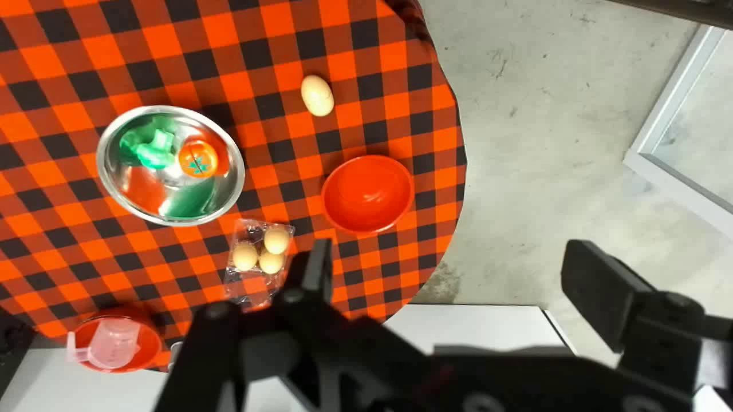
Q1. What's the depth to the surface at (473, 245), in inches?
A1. around 70.5 in

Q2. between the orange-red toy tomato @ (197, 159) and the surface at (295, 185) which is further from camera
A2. the surface at (295, 185)

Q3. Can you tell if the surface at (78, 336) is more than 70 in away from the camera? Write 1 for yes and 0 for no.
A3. 0

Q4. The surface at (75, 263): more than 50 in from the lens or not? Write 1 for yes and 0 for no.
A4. 0

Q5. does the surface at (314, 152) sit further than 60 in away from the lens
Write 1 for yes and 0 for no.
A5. 0

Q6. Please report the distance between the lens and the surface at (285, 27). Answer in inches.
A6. around 23.6 in

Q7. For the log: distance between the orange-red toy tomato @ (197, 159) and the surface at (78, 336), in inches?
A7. around 19.0 in

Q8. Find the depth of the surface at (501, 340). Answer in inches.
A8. around 72.9 in

